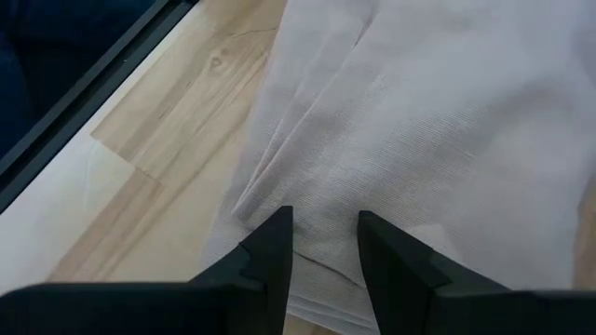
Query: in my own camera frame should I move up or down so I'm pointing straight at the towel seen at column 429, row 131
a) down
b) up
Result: b
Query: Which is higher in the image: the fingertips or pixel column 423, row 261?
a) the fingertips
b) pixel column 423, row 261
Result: a
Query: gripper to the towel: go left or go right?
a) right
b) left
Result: a
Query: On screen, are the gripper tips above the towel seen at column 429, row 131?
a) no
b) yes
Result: a
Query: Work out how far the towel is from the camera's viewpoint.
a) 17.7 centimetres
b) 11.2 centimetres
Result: b
